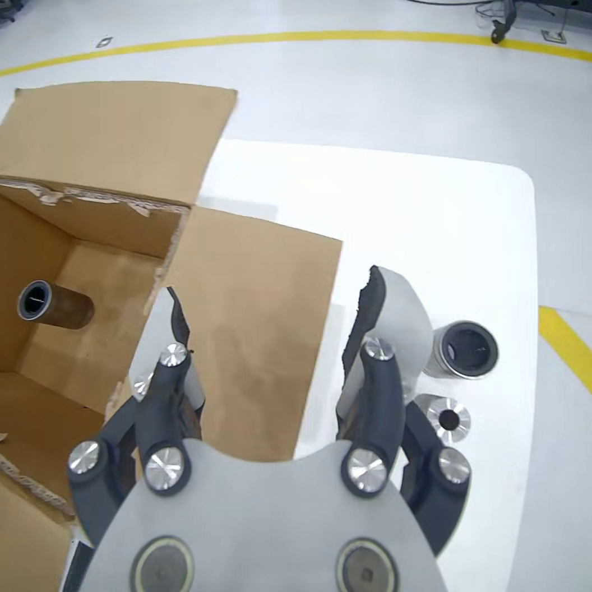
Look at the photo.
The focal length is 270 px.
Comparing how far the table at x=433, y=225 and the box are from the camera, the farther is the table.
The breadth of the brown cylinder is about 4.9 cm.
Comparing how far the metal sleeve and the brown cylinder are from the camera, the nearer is the metal sleeve.
